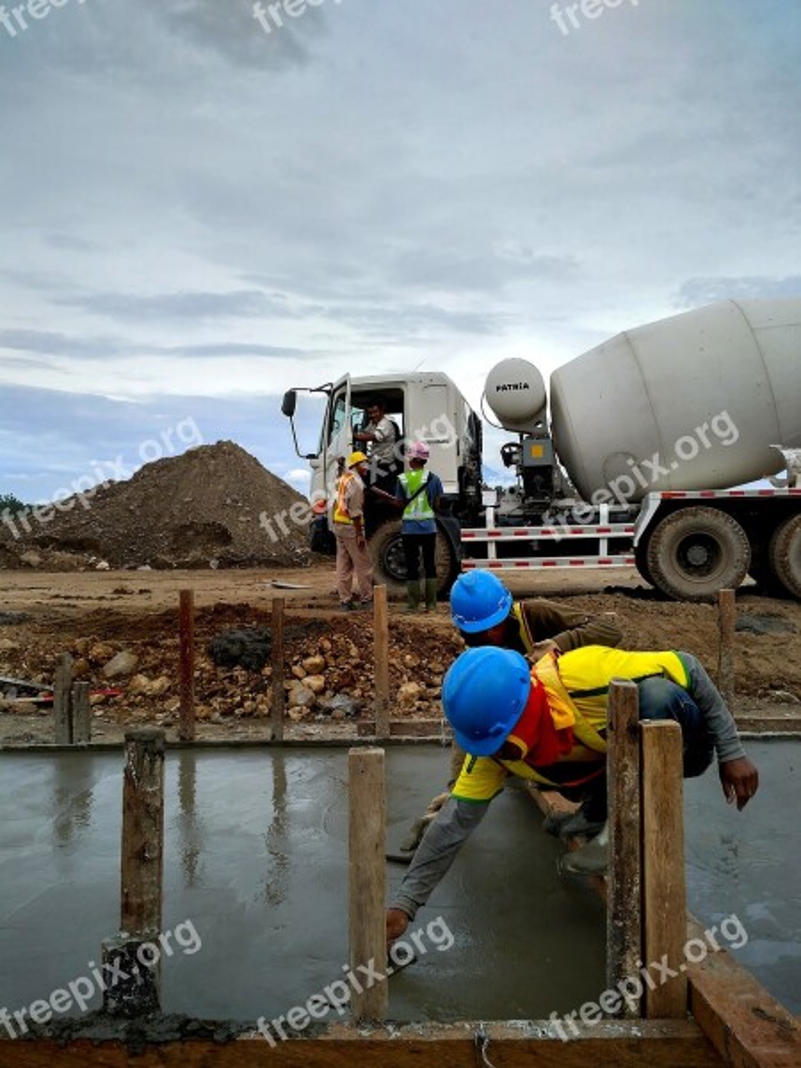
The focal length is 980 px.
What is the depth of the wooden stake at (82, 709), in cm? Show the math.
Opposite edges: (80, 682), (82, 745)
True size ≈ 35.7 cm
Size in pixels = √((82 - 80)² + (745 - 682)²) = 63 px
Depth = focal length × true size / size in pixels = 980 × 35.7 / 63 = 555.3 cm
